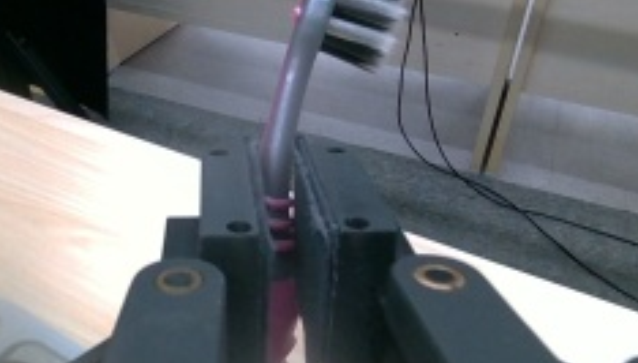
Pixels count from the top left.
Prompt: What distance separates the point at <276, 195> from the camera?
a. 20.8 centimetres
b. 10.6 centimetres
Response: b.

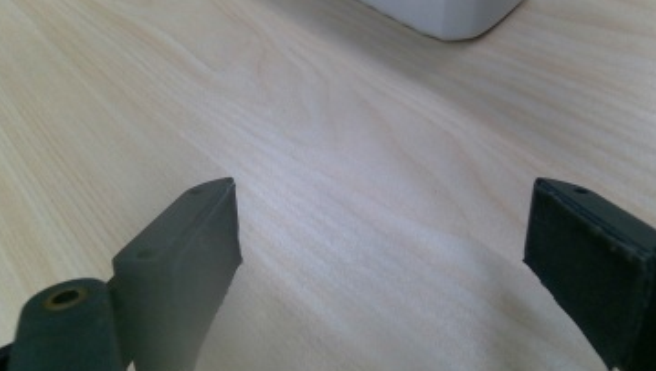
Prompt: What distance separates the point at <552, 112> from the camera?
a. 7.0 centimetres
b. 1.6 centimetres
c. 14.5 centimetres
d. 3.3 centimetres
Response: c.

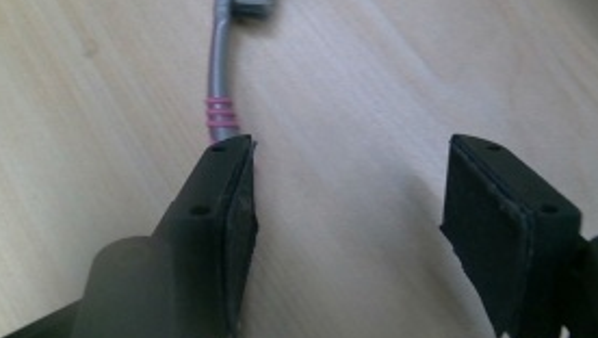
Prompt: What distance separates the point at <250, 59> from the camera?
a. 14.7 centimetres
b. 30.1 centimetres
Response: a.

